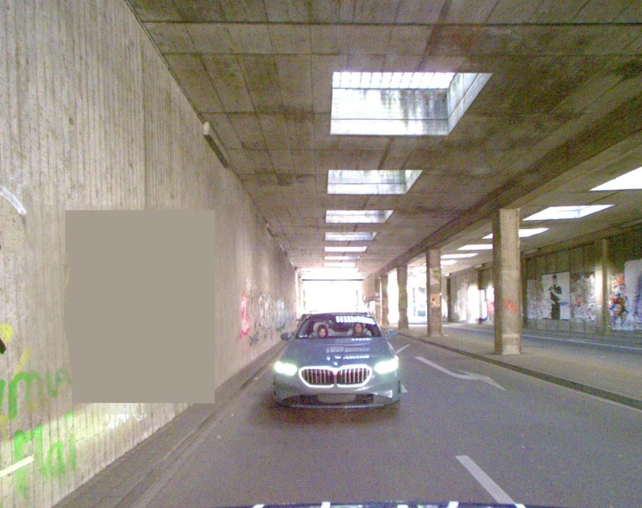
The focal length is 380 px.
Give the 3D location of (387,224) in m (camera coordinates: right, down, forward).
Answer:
(2.57, -1.06, 14.99)

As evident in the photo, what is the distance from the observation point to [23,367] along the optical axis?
104 inches

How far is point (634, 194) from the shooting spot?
11.6 m

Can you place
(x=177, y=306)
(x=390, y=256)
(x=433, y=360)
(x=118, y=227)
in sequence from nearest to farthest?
(x=118, y=227) < (x=177, y=306) < (x=433, y=360) < (x=390, y=256)

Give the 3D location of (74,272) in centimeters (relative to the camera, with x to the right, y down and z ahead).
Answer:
(-211, 17, 327)

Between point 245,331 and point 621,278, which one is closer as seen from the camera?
point 245,331

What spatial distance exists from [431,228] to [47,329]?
14484mm

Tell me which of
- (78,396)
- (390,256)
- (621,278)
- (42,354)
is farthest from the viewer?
(390,256)

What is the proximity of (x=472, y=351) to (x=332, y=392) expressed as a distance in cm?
870

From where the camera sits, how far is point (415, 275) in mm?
41373

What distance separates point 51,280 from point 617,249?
21.0 meters

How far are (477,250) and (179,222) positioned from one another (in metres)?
20.2

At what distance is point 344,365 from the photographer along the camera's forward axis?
512 centimetres

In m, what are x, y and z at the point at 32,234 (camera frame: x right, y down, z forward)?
(-2.15, -0.13, 2.89)

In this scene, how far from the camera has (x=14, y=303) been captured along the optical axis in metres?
2.63

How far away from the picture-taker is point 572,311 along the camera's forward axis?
19.9 m

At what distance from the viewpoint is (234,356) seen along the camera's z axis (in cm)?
871

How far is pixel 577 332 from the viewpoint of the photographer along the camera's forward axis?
19.3m

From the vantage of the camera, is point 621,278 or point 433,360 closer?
point 433,360

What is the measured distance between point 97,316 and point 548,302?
2439cm

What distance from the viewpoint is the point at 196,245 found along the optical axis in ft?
21.5

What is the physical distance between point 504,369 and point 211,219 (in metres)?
7.52
